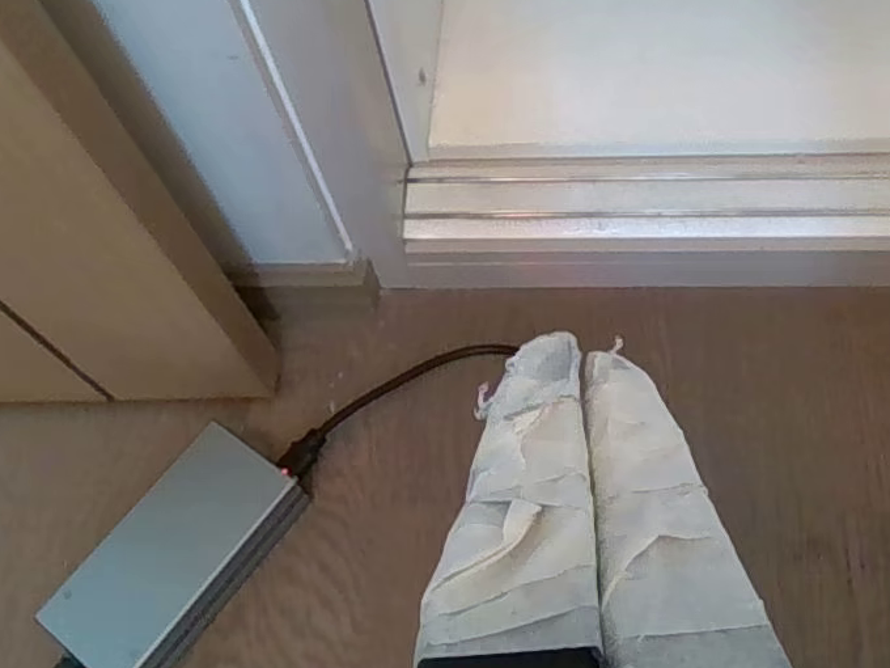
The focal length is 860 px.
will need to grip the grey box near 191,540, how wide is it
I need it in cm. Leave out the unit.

10.8

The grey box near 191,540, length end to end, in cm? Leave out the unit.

20.4

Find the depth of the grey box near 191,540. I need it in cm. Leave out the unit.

68.5

